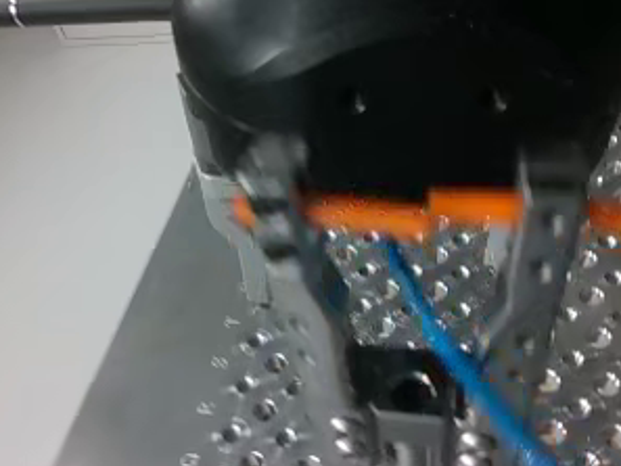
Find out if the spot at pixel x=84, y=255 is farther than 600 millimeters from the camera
yes
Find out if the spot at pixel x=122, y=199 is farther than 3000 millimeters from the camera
no
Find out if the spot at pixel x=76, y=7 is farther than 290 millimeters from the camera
yes
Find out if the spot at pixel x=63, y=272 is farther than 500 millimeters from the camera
yes
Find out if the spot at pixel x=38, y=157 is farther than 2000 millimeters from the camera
no
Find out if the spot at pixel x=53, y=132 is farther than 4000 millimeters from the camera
no
